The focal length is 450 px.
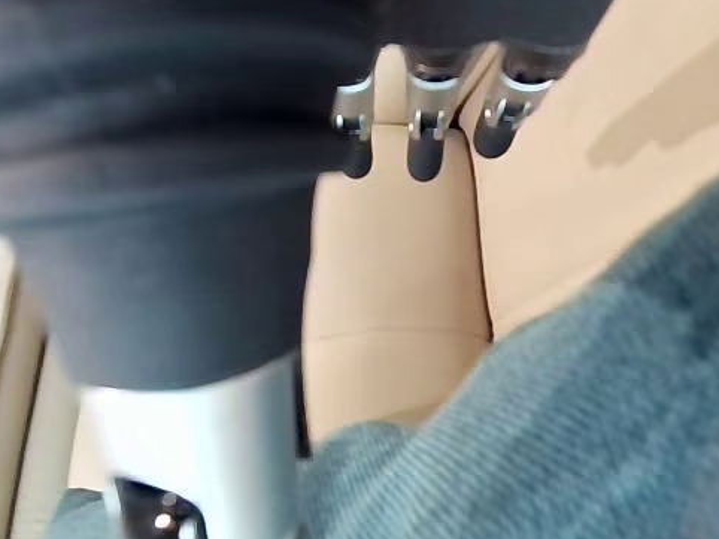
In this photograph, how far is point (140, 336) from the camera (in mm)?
50

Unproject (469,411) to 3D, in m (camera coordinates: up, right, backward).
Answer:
(-0.024, 0.018, -0.075)

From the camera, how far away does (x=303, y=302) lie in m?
0.06

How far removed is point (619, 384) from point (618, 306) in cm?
1.5

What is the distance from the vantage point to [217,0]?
4.2 centimetres

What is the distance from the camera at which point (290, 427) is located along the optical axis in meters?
0.06

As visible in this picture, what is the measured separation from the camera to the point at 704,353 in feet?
0.28

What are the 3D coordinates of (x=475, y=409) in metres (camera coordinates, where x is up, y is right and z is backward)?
(-0.023, 0.019, -0.074)

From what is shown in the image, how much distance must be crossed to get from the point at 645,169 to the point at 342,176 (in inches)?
9.05

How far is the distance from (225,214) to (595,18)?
66 mm

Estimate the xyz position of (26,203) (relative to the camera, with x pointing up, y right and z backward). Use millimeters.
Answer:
(6, -33, -44)

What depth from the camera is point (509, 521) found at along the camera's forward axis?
62 millimetres

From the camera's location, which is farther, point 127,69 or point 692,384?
point 692,384

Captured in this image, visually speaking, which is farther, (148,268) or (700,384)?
(700,384)

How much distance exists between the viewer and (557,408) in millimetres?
65

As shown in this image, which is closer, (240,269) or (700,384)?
(240,269)

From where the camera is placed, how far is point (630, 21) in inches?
6.17

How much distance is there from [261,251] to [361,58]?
0.085ft

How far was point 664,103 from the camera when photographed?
0.14 m

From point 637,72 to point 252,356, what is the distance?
16.5 cm
